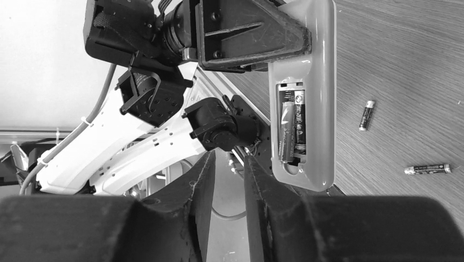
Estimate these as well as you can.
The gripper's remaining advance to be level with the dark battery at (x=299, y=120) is three centimetres.
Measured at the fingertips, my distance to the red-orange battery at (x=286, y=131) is five centimetres.
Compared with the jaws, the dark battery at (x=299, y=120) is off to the right.
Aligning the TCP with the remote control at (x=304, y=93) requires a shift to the right.
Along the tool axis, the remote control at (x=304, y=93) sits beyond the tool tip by four centimetres.
